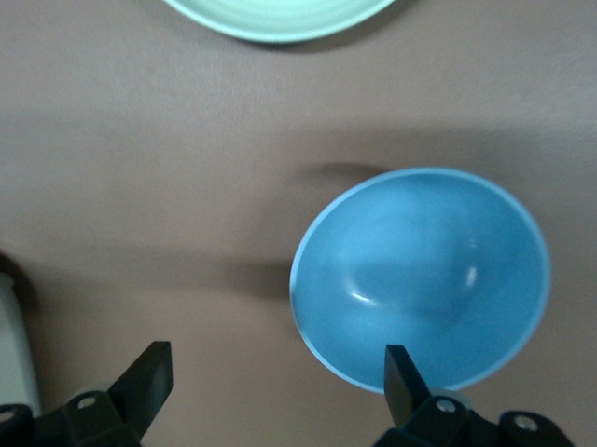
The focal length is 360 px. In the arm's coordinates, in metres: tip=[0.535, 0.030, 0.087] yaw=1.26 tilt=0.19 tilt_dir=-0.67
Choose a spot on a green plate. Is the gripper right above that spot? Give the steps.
Green plate: pixel (259, 20)
Where the gripper would land: (287, 320)
Error right in the picture: about -0.015 m
Error up in the picture: about 0.162 m
Picture right, in the arm's axes = (cos(yaw), sin(yaw)) = (cos(1.26), sin(1.26)) = (0.306, 0.952)
Picture up, in the arm's axes = (-sin(yaw), cos(yaw)) = (-0.952, 0.306)
Move = error right * picture right + error up * picture up = -0.015 * (0.306, 0.952) + 0.162 * (-0.952, 0.306) = (-0.159, 0.035) m
New position = tip + move = (0.535, 0.030) + (-0.159, 0.035) = (0.376, 0.065) m
Distance to move = sqrt((-0.159)^2 + 0.035^2) = 0.163 m
Lined up (within 0.02 m)? 0.163 >= 0.02, so no
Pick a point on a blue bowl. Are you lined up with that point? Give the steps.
Blue bowl: pixel (425, 260)
Where the gripper would land: (287, 320)
Error right in the picture: about 0.087 m
Error up in the picture: about 0.019 m
Picture right, in the arm's axes = (cos(yaw), sin(yaw)) = (cos(1.26), sin(1.26)) = (0.306, 0.952)
Picture up, in the arm's axes = (-sin(yaw), cos(yaw)) = (-0.952, 0.306)
Move = error right * picture right + error up * picture up = 0.087 * (0.306, 0.952) + 0.019 * (-0.952, 0.306) = (0.009, 0.089) m
New position = tip + move = (0.535, 0.030) + (0.009, 0.089) = (0.544, 0.119) m
Distance to move = sqrt(0.009^2 + 0.089^2) = 0.089 m
Lined up (within 0.02 m)? 0.089 >= 0.02, so no
